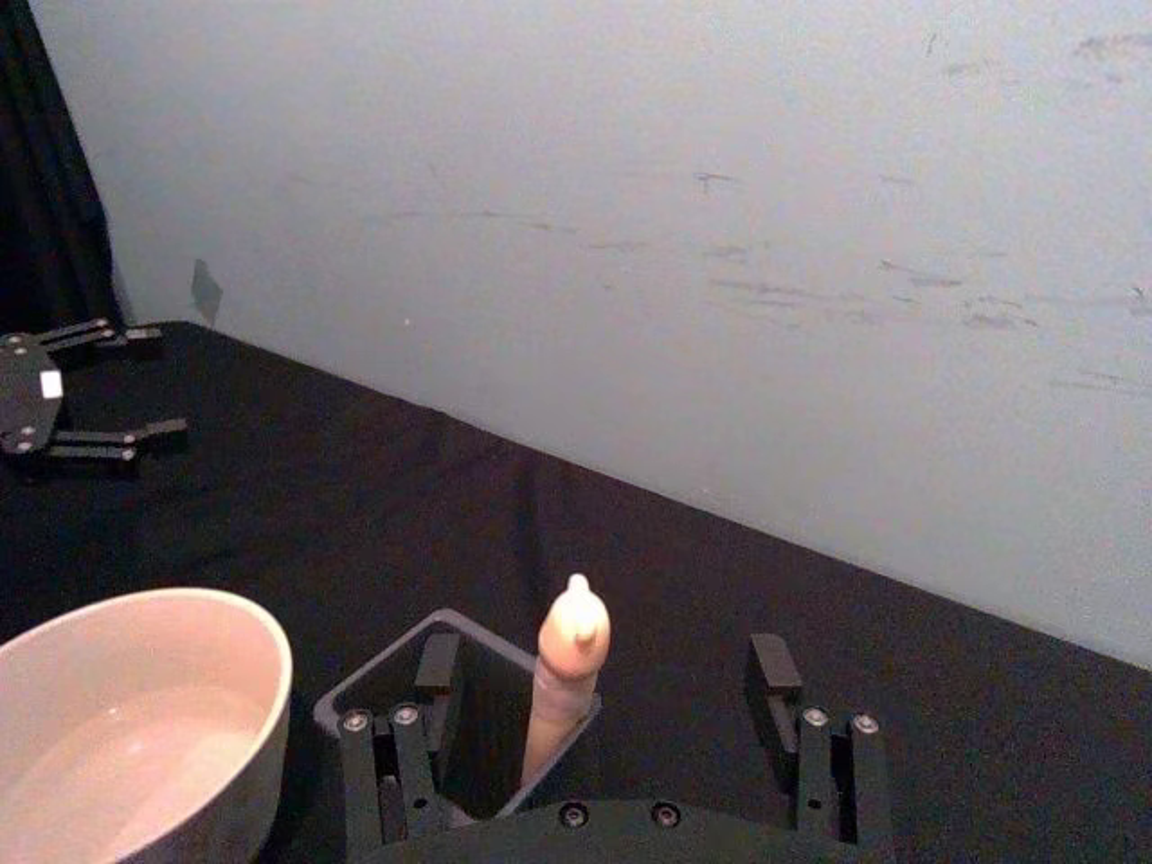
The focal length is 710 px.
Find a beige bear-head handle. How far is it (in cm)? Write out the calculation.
Position in the image: (571, 652)
Opposite edges: (533, 676), (594, 684)
Apparent size = √((594 − 533)² + (684 − 676)²) = 62 px
Physical size ≈ 1.6 cm
Distance = focal length × physical size / apparent size = 710 × 1.6 / 62 = 18.3 cm
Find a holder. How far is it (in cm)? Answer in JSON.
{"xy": [387, 681], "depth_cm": 21.1}
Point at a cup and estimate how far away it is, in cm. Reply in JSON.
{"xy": [134, 722], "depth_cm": 31.1}
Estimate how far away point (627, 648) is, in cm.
37.5
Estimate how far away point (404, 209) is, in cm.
56.1
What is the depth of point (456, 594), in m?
0.412
